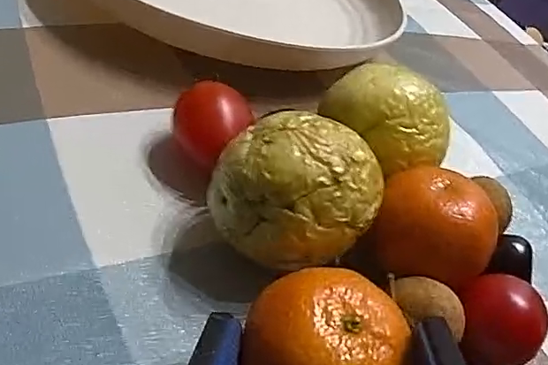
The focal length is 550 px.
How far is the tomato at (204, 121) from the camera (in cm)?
19.9
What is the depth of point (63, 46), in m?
0.224
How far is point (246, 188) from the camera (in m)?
0.152
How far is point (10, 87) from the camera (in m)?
0.191
